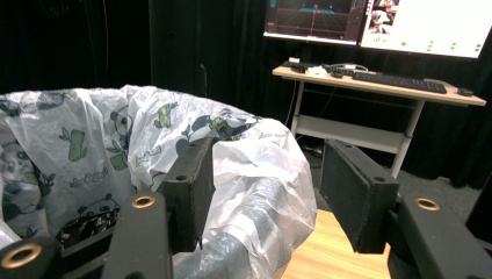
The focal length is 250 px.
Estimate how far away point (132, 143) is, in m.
0.25
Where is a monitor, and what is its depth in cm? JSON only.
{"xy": [308, 20], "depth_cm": 155.7}
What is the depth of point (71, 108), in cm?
24.3
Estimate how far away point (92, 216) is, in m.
0.27
